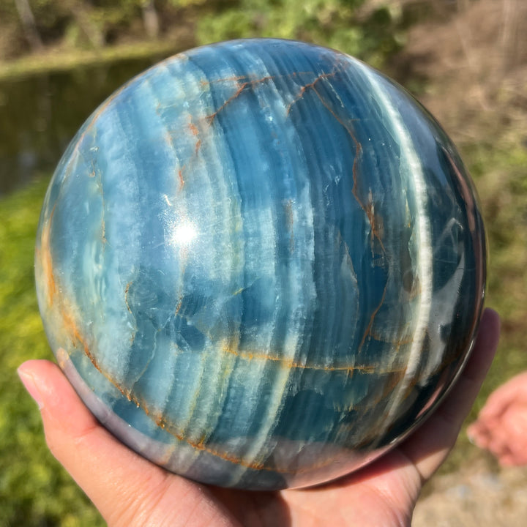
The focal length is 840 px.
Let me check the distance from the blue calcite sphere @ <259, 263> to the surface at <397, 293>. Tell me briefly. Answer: Estimated: 4.5 centimeters.
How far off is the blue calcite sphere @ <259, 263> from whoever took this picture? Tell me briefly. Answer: Somewhere near 25.7 centimeters.
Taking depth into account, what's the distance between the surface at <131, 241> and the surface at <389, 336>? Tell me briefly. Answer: ~8.7 centimeters
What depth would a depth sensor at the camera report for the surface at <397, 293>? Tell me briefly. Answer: 26.6 centimeters, roughly.
